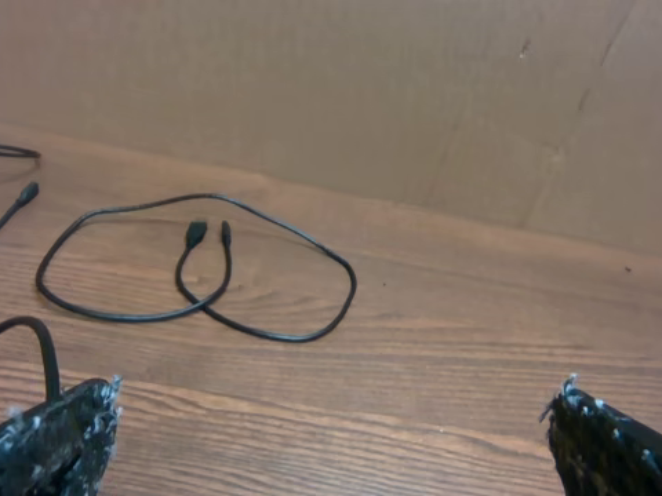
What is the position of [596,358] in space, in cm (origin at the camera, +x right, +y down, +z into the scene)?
(24.7, 10.3, 40.9)

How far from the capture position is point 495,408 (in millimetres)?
331

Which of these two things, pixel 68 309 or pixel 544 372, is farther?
pixel 544 372

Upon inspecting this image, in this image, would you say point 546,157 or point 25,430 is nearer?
point 25,430

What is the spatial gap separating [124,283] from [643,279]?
24.41 inches

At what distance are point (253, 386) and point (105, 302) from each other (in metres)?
0.14

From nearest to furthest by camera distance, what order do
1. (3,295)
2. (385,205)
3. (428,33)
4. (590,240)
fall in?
(3,295)
(428,33)
(385,205)
(590,240)

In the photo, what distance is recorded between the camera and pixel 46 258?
374mm

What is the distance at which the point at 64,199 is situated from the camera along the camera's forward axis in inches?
18.04

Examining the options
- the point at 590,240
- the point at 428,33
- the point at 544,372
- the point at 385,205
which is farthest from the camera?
the point at 590,240

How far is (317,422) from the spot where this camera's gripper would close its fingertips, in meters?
0.21

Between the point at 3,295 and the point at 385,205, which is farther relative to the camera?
the point at 385,205

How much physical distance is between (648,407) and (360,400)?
0.25 m

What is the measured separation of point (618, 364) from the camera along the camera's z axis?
1.343 feet

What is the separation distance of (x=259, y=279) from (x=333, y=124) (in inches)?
10.14

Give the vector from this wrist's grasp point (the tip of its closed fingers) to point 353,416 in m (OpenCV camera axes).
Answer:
(0.015, 0.080, 0.205)

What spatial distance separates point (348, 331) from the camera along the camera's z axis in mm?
373

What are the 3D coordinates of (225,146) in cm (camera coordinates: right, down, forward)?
(-13.8, -13.3, 59.1)

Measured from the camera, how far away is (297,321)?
1.214ft

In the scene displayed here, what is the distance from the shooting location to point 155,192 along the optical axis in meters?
0.51

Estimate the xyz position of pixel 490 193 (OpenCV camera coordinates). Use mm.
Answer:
(222, -76, 619)

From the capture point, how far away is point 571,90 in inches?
21.55

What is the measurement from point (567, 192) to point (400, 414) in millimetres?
459

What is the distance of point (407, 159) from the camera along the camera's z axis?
0.59m

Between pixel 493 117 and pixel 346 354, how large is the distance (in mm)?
383

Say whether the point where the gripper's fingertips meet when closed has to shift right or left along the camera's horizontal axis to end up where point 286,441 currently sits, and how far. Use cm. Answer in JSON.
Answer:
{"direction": "left", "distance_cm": 2.8}

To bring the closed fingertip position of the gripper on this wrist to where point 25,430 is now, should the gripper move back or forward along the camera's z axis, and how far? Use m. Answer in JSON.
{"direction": "back", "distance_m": 0.025}
